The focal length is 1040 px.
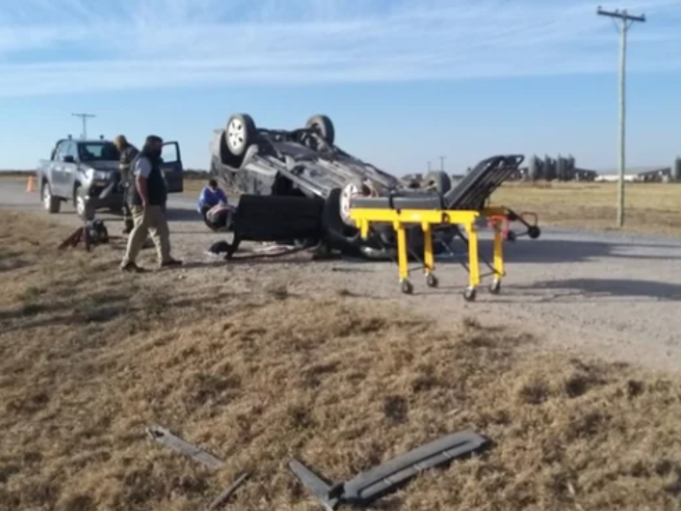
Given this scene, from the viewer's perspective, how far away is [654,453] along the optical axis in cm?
571

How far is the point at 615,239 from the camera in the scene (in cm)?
1691

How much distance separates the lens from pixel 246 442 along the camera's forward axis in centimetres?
700

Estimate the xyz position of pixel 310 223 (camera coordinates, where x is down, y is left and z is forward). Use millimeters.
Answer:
(-416, 389, 13374)

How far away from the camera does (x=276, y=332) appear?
28.6 ft

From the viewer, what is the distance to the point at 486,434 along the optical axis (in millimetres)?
6344

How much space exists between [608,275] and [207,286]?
4.38m

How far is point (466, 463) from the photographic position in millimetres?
6015

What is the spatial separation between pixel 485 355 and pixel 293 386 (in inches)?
55.5

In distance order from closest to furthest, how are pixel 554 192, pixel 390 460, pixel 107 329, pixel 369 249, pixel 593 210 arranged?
pixel 390 460, pixel 107 329, pixel 369 249, pixel 593 210, pixel 554 192

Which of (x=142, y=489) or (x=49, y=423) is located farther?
(x=49, y=423)

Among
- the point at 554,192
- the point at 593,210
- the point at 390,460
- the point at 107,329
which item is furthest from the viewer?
the point at 554,192

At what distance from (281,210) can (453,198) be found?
4.21 metres

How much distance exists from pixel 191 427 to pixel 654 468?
3354mm

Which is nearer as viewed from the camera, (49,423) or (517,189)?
(49,423)

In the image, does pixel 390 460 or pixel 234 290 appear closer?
pixel 390 460

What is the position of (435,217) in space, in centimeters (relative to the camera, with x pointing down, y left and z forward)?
(-35, -88, 955)

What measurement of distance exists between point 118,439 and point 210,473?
109 cm

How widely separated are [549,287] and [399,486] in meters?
4.90

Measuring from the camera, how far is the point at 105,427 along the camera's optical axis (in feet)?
25.7

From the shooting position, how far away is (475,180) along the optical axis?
9196 mm

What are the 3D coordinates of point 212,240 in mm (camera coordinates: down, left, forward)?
(-220, 1953, 15909)

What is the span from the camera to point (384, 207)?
1024cm
